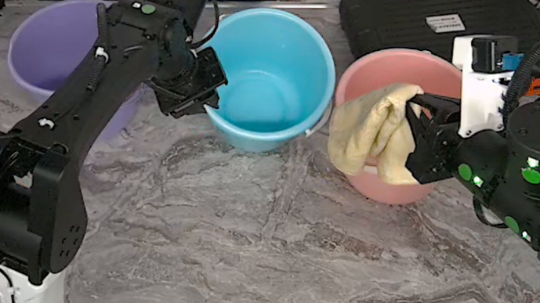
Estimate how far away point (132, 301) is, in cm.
86.0
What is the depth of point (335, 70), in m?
0.892
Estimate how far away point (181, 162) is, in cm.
101.0
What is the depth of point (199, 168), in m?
1.000
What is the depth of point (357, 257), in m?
0.903
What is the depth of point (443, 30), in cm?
110.7
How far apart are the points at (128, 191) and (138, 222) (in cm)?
5.9
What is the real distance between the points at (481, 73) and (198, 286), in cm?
55.4
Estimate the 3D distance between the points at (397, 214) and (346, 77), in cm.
24.8
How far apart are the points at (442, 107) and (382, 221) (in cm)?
43.1
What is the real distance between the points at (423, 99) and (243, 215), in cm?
44.6
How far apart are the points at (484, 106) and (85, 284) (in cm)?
63.9
